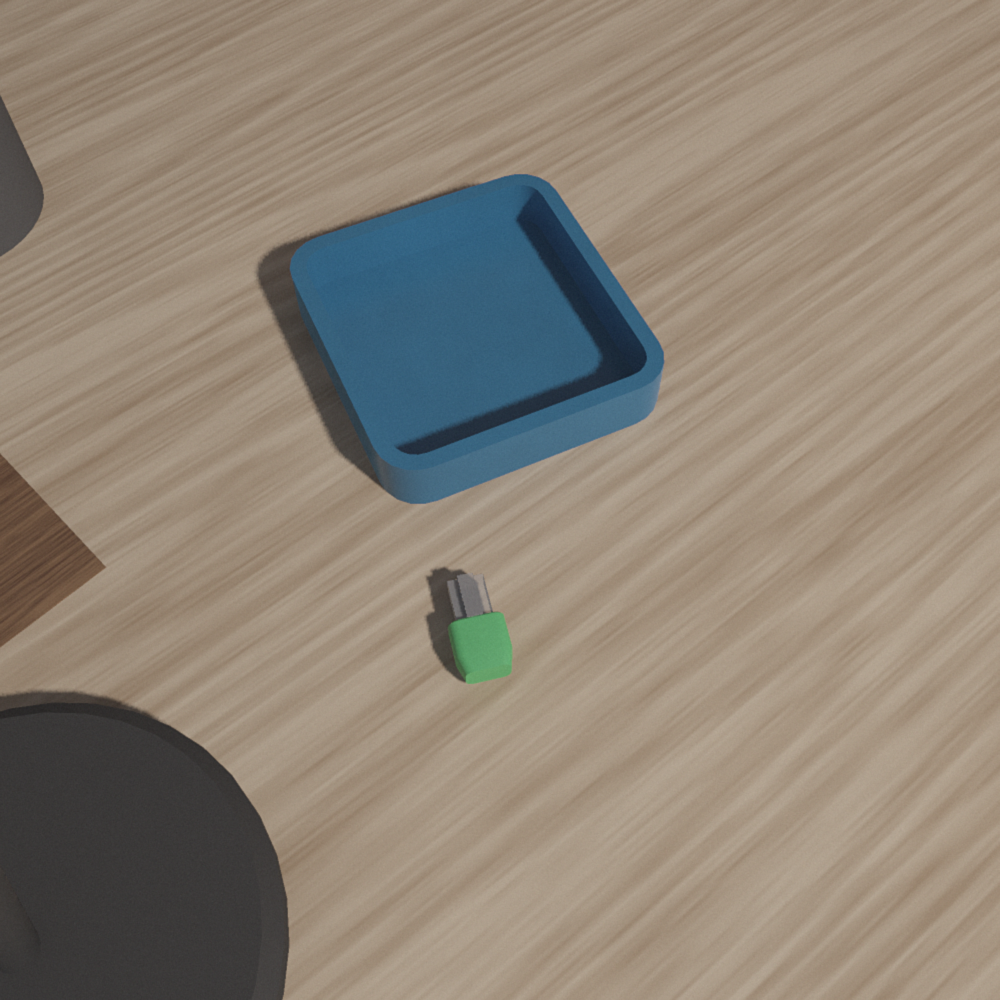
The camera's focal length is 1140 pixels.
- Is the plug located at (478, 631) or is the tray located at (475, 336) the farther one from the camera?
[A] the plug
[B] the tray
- B
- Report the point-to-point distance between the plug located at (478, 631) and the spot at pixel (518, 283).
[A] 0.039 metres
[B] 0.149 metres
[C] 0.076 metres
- B
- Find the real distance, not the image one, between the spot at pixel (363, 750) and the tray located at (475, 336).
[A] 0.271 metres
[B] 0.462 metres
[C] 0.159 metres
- C
